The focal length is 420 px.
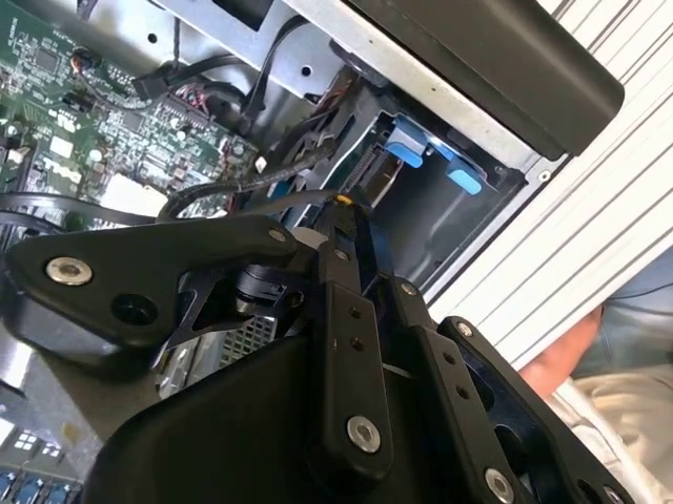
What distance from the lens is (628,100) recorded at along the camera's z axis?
0.326 meters

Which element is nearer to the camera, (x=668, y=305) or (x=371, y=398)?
(x=371, y=398)

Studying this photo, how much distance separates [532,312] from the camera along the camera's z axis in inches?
17.41

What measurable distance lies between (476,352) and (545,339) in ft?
1.378

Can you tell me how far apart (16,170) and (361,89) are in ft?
0.842

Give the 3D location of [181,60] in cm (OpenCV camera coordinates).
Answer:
(-10.3, -12.8, 27.7)

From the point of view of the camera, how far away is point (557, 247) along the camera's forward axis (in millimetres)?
398

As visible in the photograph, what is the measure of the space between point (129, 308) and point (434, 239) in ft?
0.595

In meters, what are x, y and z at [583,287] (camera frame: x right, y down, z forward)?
(0.258, 0.038, 0.429)

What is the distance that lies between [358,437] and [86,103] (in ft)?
1.013

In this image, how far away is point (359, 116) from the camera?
7.54 inches

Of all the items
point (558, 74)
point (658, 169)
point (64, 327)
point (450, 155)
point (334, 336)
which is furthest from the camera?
point (658, 169)

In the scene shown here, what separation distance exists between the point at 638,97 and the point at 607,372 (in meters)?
0.540

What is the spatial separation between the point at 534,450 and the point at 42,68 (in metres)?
0.339

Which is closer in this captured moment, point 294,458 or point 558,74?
point 294,458

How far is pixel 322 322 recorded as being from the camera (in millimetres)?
86

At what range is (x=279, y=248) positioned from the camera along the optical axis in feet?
0.347

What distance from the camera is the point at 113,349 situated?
6.2cm

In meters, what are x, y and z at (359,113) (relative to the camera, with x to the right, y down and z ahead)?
(0.011, -0.064, 0.193)

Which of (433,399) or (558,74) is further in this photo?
(558,74)

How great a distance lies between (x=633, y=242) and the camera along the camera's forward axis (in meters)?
0.401

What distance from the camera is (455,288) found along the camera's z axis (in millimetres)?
416

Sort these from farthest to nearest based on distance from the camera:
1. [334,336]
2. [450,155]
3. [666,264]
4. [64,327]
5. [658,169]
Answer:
[666,264] > [658,169] > [450,155] > [334,336] > [64,327]
